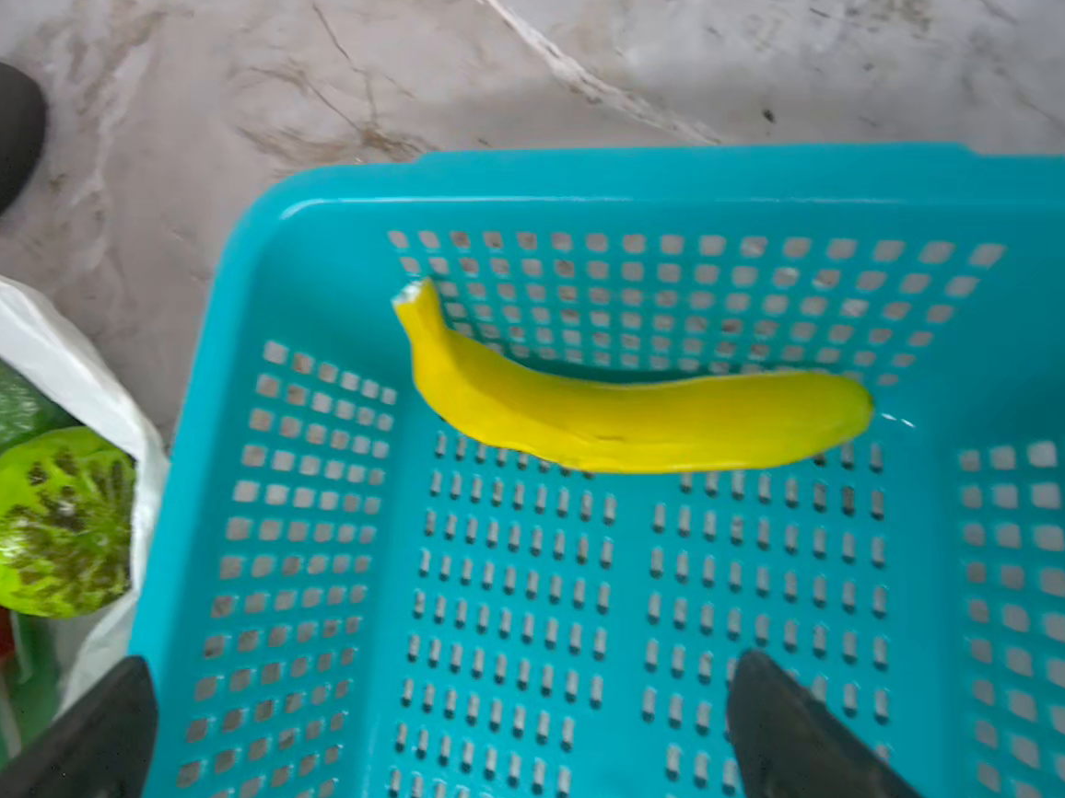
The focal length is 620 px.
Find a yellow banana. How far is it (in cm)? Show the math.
Position in the image: (710, 423)
Opposite edges: (411, 354), (823, 449)
Size in the image = √((823 - 411)² + (449 - 354)²) = 423 px
Physical size ≈ 13.9 cm
Distance from the camera = focal length · physical size / size in the image = 620 · 13.9 / 423 = 20.4 cm
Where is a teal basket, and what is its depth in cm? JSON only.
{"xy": [440, 639], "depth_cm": 24.6}
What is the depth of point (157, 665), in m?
0.17
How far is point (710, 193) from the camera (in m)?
0.16
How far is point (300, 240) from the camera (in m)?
0.20
